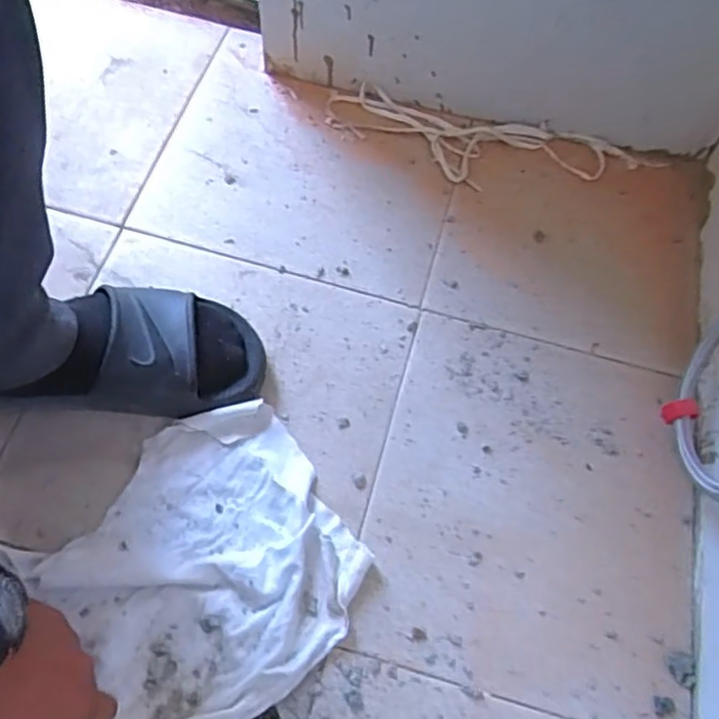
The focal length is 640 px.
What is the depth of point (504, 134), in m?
0.667
